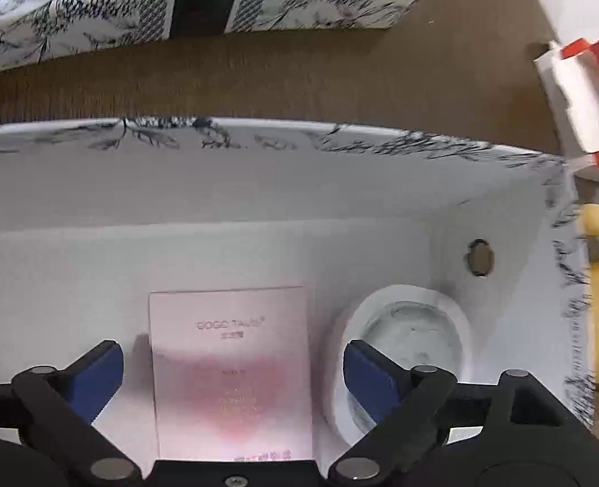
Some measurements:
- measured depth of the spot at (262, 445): 0.166 meters.
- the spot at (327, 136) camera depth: 0.103 meters.
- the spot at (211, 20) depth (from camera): 0.194 meters.
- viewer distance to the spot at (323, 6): 0.214 meters.
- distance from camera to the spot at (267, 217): 0.187 meters.
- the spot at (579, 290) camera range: 0.140 meters.
